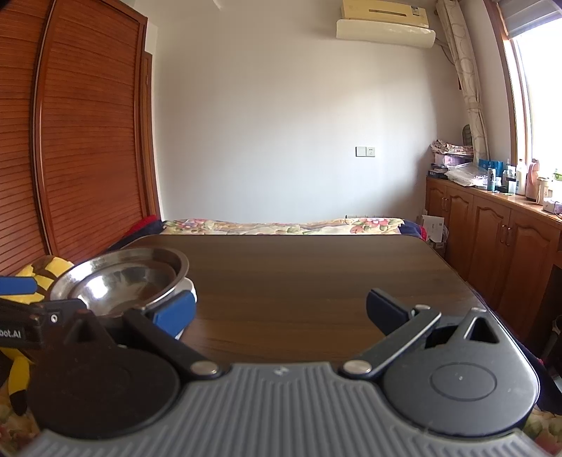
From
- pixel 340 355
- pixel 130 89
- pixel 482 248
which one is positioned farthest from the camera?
pixel 482 248

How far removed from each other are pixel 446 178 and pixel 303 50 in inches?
64.17

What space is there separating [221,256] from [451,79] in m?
2.586

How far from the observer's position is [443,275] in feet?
1.162

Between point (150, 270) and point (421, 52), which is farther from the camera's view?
point (421, 52)

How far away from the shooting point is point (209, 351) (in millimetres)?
238

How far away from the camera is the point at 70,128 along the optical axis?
2.460 ft

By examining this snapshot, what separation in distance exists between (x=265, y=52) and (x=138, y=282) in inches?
91.88

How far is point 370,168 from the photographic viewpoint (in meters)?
2.132

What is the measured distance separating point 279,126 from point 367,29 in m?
1.179

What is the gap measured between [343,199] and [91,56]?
6.976 ft

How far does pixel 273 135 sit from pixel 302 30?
1051 millimetres

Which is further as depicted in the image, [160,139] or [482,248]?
[160,139]

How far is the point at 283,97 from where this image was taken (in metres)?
2.036

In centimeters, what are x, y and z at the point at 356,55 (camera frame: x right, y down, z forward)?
(64.5, -153.3, 184.4)

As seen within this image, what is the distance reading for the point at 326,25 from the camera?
177.9cm

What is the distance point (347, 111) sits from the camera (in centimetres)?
201.4

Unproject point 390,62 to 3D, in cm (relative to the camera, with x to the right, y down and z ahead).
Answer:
(96.1, -149.7, 181.8)

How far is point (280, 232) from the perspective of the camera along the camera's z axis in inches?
57.10

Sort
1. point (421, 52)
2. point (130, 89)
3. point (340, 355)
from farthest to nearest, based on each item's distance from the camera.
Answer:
point (421, 52) > point (130, 89) > point (340, 355)

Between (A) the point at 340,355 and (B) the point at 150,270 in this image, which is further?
(B) the point at 150,270

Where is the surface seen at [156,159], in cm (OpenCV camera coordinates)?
(-125.7, -71.3, 230.9)

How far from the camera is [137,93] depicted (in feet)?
3.851
